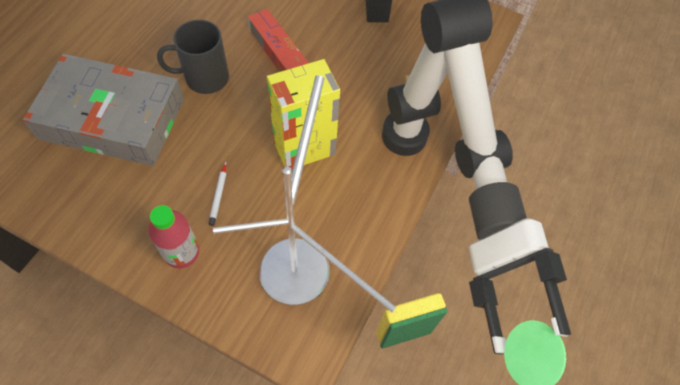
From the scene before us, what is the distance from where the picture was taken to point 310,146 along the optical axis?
3.017 feet

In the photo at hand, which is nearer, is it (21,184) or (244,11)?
(21,184)

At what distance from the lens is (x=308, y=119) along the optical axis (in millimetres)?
660

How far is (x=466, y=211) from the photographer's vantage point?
1.75 metres

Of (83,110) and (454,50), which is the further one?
(83,110)

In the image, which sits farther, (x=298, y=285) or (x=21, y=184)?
(x=21, y=184)

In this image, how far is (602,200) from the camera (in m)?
1.79

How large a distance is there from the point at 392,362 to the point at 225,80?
0.90m

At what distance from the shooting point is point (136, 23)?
1.09m

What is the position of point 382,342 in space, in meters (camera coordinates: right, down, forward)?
(0.054, 0.190, 0.717)

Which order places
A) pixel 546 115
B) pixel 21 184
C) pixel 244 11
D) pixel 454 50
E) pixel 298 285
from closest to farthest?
pixel 454 50 → pixel 298 285 → pixel 21 184 → pixel 244 11 → pixel 546 115

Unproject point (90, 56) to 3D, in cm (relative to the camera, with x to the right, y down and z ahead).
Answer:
(-46.5, -25.3, 105.2)

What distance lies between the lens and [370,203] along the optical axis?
0.94 m

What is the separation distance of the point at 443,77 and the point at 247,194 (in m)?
0.37

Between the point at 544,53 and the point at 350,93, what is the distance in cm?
130.0

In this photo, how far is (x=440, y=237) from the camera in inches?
67.17

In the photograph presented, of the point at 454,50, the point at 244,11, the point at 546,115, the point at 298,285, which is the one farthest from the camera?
the point at 546,115

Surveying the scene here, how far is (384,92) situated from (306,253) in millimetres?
353

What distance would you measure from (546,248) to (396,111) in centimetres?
31.2

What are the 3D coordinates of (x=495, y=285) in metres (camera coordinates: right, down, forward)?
(0.451, 0.272, 1.642)

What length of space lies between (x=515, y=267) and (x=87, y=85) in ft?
2.44

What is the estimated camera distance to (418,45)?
110.1 cm

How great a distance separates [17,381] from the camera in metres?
1.46
